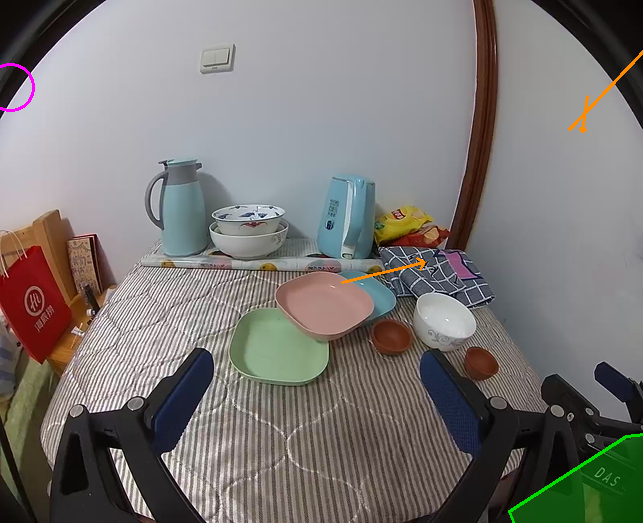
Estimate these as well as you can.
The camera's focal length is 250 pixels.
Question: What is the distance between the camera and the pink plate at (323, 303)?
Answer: Depth: 42 centimetres.

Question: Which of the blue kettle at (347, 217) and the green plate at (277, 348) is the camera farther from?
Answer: The blue kettle is the farther one.

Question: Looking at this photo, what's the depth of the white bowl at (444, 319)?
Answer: That's 43 centimetres.

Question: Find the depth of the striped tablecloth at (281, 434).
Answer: Estimated at 26 centimetres.

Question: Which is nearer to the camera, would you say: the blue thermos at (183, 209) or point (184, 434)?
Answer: Point (184, 434) is nearer the lens.

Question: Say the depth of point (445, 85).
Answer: It's about 51 centimetres away.

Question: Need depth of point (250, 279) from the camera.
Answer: 52 centimetres.

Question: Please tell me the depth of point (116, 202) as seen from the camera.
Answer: Looks like 56 centimetres.

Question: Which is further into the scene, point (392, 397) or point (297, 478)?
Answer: Point (392, 397).

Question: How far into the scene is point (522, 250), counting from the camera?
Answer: About 50 centimetres.

